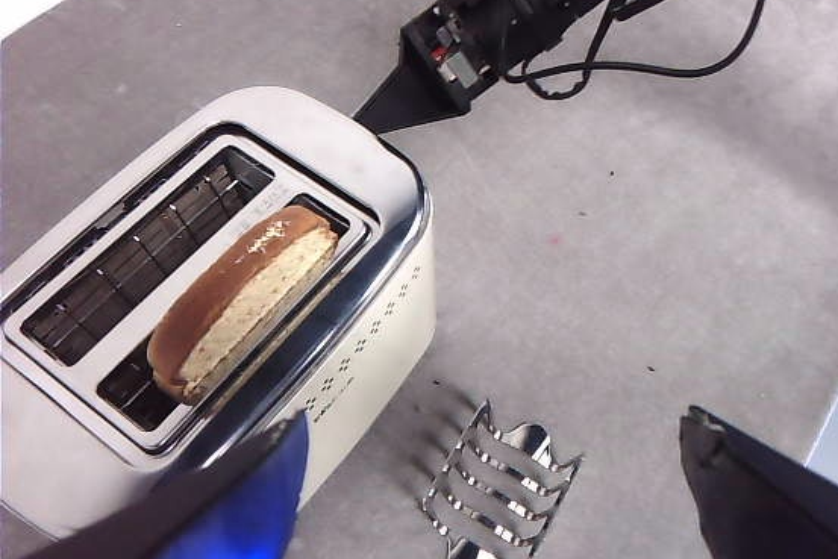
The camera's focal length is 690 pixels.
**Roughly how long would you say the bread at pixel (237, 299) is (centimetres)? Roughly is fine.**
10 cm

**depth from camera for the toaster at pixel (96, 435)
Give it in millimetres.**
310 mm

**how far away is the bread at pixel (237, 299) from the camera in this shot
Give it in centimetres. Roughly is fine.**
30 cm

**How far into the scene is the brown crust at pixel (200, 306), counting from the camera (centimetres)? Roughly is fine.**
29 cm

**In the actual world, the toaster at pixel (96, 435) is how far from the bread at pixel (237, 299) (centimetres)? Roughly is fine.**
9 cm

